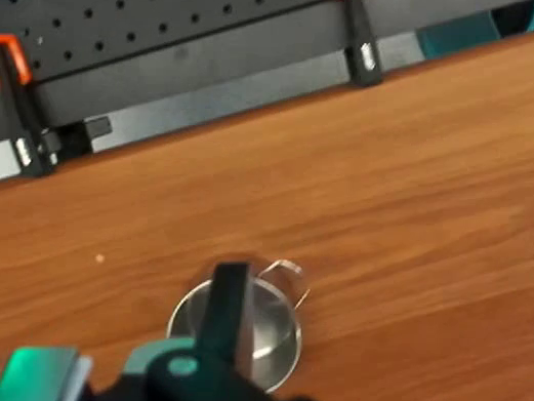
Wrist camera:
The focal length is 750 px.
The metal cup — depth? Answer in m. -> 0.57
